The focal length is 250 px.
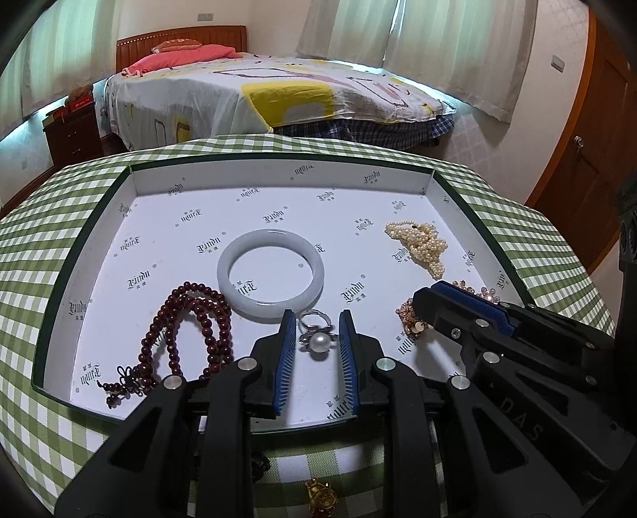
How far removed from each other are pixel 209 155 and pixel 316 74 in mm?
643

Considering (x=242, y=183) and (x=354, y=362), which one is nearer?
(x=354, y=362)

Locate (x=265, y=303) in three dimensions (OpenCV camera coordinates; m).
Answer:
(-0.030, 0.026, 0.136)

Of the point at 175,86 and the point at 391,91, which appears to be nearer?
the point at 175,86

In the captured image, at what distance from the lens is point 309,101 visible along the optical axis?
408mm

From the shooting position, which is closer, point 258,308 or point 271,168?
point 258,308

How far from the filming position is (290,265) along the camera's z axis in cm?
16.8

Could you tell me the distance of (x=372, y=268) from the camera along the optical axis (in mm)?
178

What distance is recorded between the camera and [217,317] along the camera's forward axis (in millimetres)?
126

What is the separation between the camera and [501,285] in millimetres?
168

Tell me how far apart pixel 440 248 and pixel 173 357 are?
0.201 metres

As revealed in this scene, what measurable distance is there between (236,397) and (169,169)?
0.702ft

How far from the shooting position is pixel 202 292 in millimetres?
137

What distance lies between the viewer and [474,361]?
0.072m

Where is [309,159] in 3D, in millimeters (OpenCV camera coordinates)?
(-9, -92, 219)

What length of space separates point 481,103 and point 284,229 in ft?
5.112

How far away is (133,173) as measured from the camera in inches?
7.04

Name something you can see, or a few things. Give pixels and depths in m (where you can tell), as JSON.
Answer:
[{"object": "white jade bangle", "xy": [270, 310]}, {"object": "silver pearl ring", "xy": [318, 338]}, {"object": "small gold charm", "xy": [320, 494]}, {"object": "wooden door", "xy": [589, 139]}, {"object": "dark nightstand", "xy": [71, 131]}, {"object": "bed", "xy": [258, 95], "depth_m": 0.329}]
